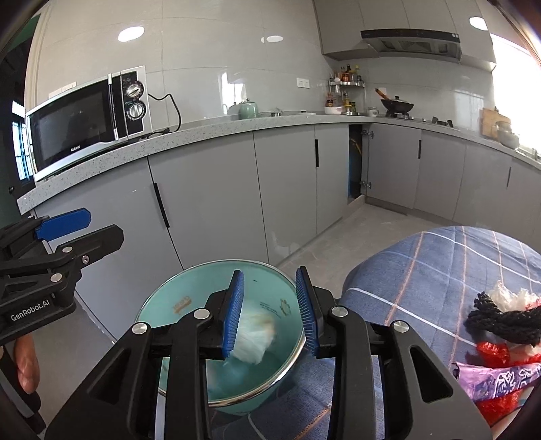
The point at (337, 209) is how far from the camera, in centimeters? 139.0 cm or so.
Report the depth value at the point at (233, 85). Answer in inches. That's 46.0 in.
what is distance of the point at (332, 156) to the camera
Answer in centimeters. Roughly 113.7 cm from the viewpoint.
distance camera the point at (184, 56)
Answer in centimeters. Somewhere near 87.1 cm.
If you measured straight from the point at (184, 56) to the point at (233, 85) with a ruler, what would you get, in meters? roughly 0.406 m
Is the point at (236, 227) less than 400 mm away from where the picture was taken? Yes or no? no
